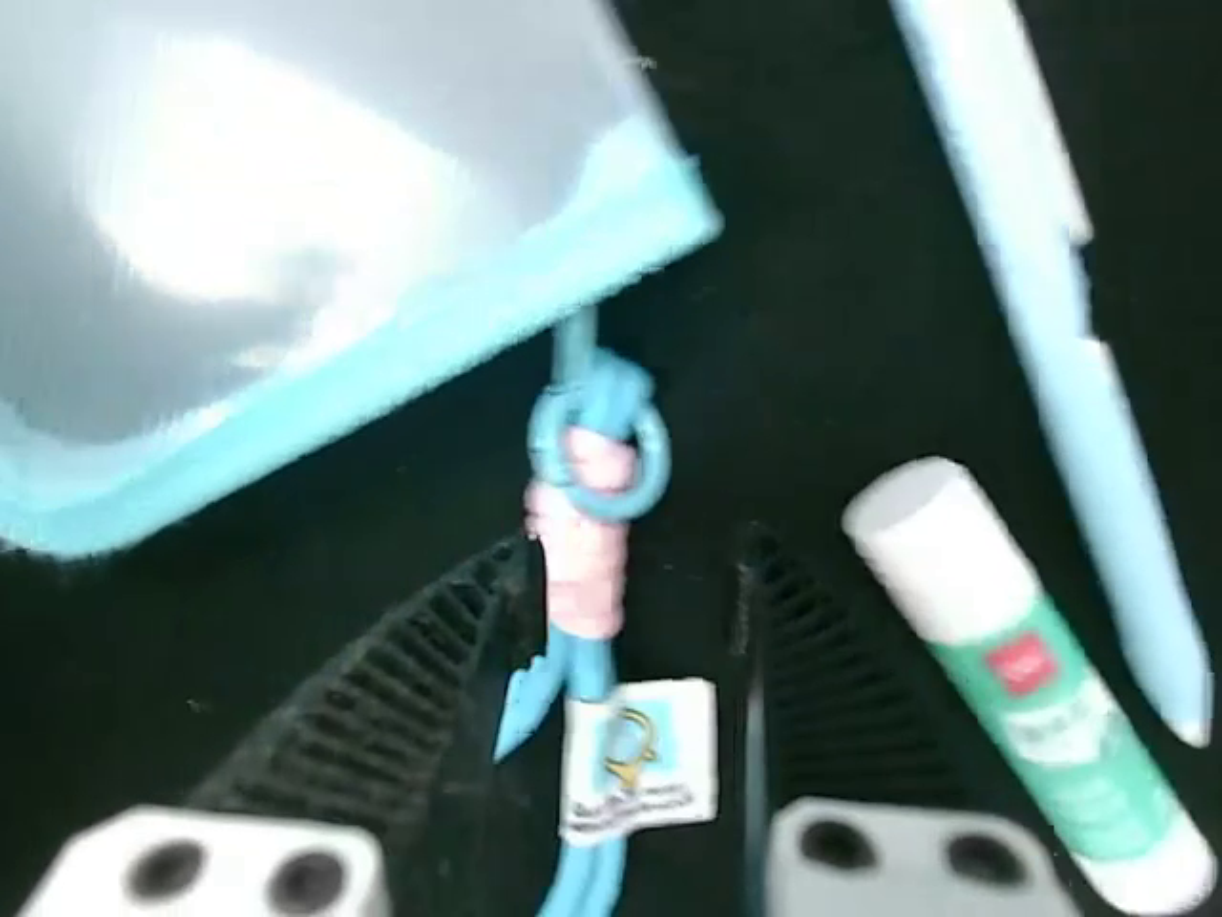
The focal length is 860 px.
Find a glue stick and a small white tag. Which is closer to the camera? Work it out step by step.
Glue stick: at (927, 530), depth ≈ 12.7 cm
Small white tag: at (638, 749), depth ≈ 15.9 cm
Compare the depths: 12.7 < 15.9
Closer to the camera: glue stick
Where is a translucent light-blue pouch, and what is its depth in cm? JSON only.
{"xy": [281, 211], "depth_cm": 13.6}
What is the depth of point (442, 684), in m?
0.101
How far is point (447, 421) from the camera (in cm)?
14.5
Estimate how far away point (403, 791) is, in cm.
8.7
